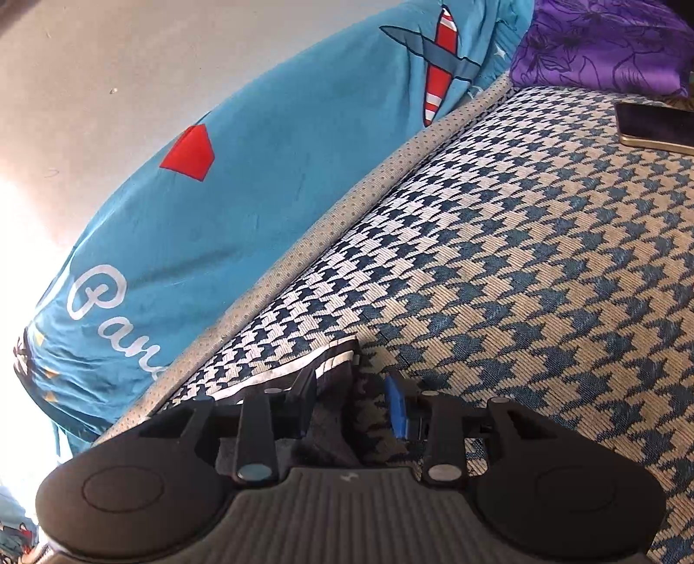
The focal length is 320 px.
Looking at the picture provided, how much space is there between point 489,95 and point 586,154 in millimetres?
188

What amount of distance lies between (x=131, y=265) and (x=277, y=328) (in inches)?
6.71

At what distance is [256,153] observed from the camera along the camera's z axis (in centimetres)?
28.2

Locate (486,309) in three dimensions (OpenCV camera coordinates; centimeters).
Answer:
(7.5, 0.4, 16.6)

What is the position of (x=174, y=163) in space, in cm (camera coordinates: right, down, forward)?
(-17.1, -13.5, 26.4)

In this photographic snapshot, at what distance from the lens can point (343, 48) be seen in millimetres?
279

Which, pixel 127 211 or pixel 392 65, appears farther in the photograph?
pixel 392 65

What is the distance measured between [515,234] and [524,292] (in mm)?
46

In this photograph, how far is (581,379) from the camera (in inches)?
4.54

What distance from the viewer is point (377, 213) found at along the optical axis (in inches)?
11.22

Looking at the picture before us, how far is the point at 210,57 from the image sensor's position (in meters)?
0.283

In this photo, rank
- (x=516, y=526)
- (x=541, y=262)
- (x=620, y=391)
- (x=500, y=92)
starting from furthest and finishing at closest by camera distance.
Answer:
(x=500, y=92) > (x=541, y=262) > (x=620, y=391) > (x=516, y=526)

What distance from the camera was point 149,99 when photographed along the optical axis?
27.4 centimetres

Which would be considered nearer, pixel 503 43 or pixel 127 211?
pixel 127 211

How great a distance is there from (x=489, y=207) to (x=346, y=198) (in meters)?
0.138

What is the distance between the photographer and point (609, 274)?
0.431 feet

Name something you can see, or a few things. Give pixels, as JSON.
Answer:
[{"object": "phone", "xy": [655, 123]}, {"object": "purple pillow", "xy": [603, 44]}]

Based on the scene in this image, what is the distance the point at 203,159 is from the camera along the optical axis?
0.269 metres
